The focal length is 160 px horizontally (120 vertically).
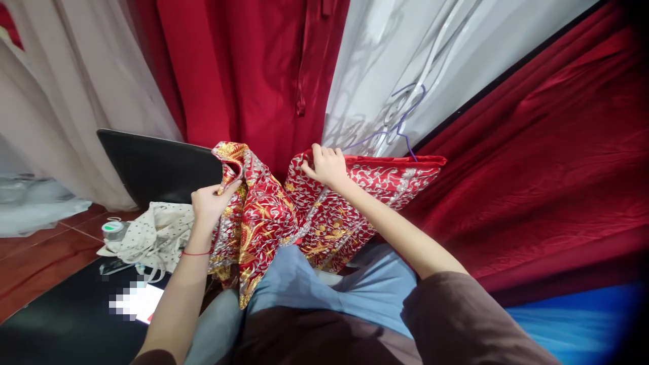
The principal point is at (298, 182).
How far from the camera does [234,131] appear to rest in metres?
0.439

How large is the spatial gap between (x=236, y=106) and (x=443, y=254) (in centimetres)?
55.1

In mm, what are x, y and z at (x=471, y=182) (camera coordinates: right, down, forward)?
(430, -1, 396)

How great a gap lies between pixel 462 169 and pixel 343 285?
57.2 cm

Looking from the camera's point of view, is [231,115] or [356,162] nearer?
[356,162]

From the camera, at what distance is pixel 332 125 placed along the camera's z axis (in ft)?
2.134

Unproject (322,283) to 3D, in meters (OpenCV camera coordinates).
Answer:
(0.072, 0.392, 0.467)

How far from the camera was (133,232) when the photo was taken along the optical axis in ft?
1.424

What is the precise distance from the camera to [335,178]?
33.3cm

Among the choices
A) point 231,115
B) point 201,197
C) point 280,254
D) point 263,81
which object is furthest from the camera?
point 280,254

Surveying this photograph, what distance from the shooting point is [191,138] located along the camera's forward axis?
41.0 cm

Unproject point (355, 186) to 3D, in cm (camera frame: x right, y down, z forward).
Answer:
(11.8, 0.9, 32.8)

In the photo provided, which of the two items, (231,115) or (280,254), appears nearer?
(231,115)

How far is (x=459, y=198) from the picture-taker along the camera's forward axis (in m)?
0.413

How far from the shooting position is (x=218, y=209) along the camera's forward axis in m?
0.313

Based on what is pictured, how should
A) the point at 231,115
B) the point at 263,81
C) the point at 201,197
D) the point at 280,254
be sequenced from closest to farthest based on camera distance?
1. the point at 201,197
2. the point at 263,81
3. the point at 231,115
4. the point at 280,254

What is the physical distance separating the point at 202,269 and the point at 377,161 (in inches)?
17.76

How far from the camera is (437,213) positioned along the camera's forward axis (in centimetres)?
45.1

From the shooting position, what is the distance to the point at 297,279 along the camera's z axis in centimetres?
45.3

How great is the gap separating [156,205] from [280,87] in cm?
54.1

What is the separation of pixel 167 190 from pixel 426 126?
1.072m

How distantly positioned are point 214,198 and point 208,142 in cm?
22.8

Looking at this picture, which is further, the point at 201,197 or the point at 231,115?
the point at 231,115
